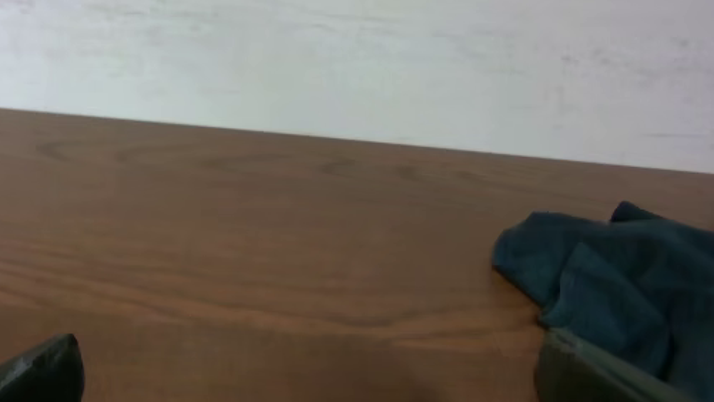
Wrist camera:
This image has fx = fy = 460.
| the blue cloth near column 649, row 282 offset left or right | right 9 inches |
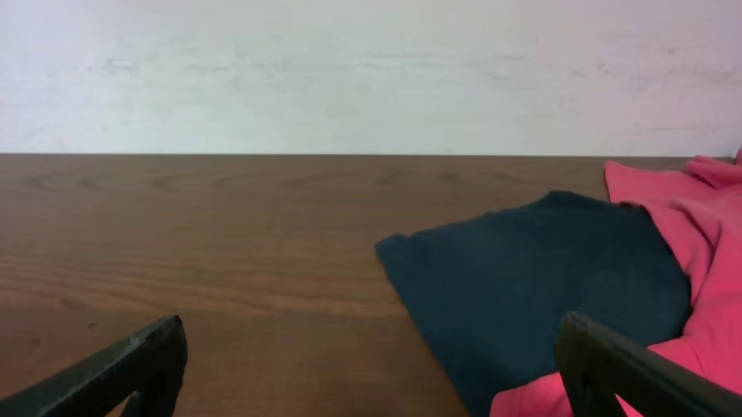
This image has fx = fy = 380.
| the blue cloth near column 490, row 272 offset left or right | right 5 inches |
